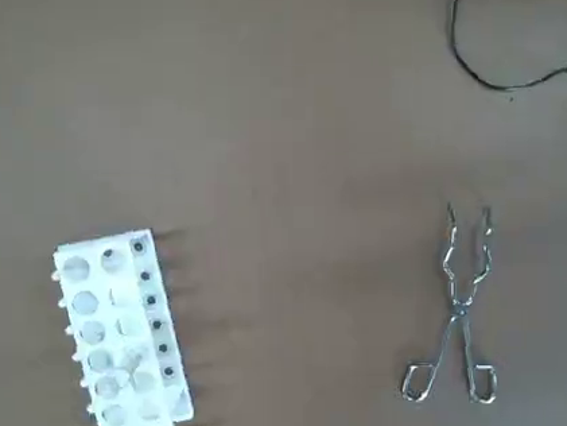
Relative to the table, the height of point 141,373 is 9.3 centimetres.
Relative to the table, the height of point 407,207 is 0.0 centimetres.
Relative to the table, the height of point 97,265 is 9.2 centimetres.
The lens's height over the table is 56.7 centimetres.
